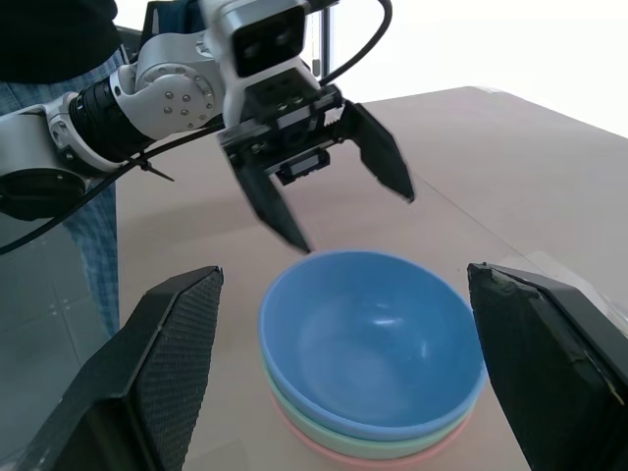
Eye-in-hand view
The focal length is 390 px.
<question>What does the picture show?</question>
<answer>A robot arm with an open gripper reaches over a stack of colourful bowls on a table, seen between the dark fingers of another gripper.</answer>
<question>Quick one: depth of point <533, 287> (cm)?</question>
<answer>7.7 cm</answer>
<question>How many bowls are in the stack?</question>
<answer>Three</answer>
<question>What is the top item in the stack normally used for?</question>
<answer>Holding food</answer>
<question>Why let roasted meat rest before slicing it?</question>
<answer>Resting helps the meat keep its juices when it is cut.</answer>
